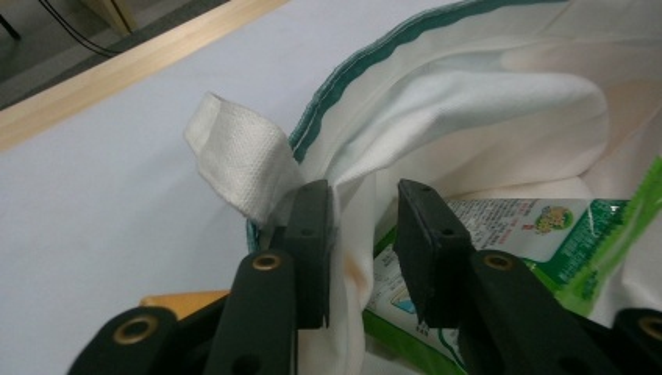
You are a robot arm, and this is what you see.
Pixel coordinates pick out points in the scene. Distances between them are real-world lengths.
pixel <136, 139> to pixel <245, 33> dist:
6.0 inches
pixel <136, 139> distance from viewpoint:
10.9 inches
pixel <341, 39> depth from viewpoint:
13.4 inches
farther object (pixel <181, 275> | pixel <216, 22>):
pixel <216, 22>
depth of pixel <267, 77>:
12.4 inches
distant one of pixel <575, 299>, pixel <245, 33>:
pixel <245, 33>
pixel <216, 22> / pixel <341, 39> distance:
5.8 inches
